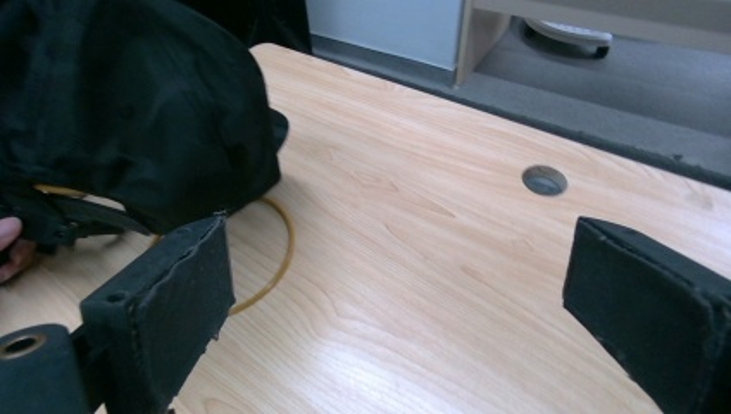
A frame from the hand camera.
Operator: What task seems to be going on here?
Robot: Handling a black cap
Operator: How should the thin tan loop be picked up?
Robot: Pinch its rim gently
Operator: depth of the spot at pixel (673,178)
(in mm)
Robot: 430 mm
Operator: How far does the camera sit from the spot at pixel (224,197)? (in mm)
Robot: 250 mm
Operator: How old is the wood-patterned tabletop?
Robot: I can't tell its age from the photo.
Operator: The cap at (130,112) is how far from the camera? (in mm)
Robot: 213 mm
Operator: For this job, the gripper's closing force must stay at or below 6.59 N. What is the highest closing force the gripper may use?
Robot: The gripper may use at most 6.59 N.
